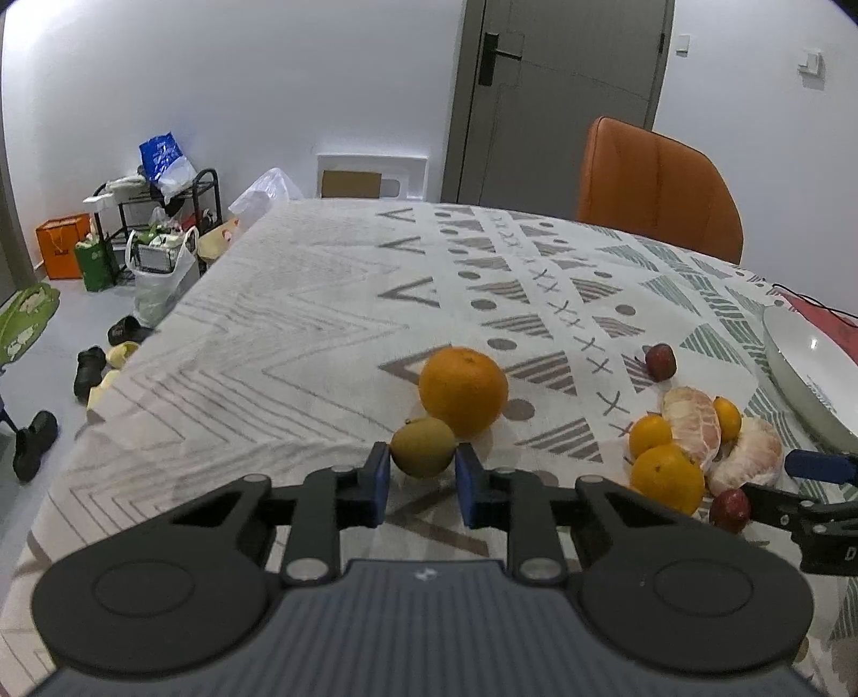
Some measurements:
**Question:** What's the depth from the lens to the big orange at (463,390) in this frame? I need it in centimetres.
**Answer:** Roughly 17.7 centimetres.

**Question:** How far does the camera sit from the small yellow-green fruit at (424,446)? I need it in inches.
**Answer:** Close to 5.7 inches.

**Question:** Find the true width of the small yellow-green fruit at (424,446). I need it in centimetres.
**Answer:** 2.5 centimetres

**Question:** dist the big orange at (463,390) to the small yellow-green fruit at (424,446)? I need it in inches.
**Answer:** Straight line: 1.6 inches.

